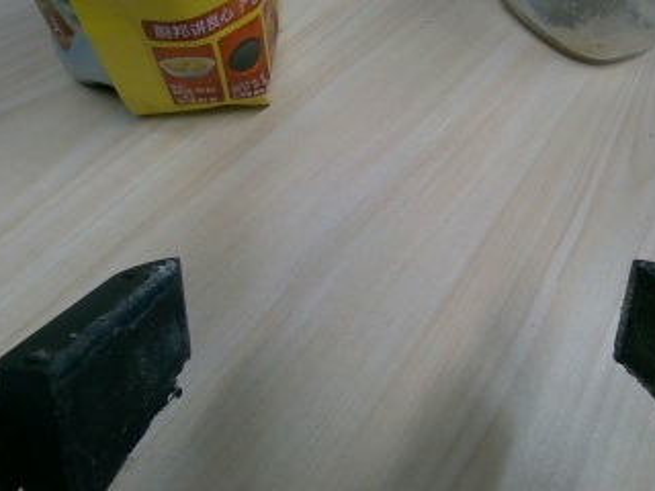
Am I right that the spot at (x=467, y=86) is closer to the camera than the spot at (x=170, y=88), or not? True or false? false
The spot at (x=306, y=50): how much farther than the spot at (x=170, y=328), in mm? 102 millimeters
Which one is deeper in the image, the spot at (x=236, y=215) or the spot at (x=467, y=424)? the spot at (x=236, y=215)
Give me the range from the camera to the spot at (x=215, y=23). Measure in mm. 123 millimeters
